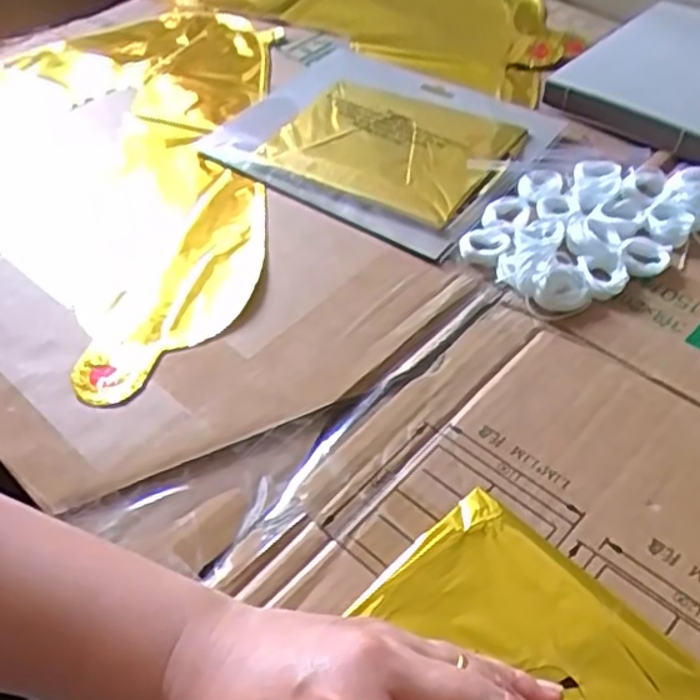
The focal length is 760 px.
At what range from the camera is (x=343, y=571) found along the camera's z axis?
32.2cm

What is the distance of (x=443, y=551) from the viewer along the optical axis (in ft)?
1.030

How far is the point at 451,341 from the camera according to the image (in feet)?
1.335

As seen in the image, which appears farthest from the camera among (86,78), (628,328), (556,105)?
(86,78)

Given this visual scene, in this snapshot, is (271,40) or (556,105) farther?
(271,40)

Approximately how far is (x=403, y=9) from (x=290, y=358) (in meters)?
0.503

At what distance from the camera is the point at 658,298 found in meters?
0.419

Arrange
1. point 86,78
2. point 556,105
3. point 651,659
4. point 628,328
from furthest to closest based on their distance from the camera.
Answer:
point 86,78 > point 556,105 > point 628,328 > point 651,659

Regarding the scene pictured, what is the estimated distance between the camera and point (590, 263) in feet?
1.424

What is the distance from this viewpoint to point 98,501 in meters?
0.346

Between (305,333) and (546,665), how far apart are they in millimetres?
204

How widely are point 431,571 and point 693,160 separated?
0.347 meters

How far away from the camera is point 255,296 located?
430 millimetres

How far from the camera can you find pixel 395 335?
410mm

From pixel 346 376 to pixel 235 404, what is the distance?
0.191 ft

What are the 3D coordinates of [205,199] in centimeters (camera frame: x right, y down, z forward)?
(-9.8, -10.2, 52.0)

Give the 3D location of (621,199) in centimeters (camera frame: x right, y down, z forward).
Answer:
(16.6, -9.2, 47.2)

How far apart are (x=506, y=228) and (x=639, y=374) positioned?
0.127 meters

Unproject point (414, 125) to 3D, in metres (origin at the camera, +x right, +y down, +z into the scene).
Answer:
(0.045, -0.157, 0.541)

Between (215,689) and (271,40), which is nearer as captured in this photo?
(215,689)

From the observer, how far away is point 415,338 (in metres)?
0.408

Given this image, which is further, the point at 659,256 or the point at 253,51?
the point at 253,51

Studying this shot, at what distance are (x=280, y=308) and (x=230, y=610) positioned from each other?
191 millimetres
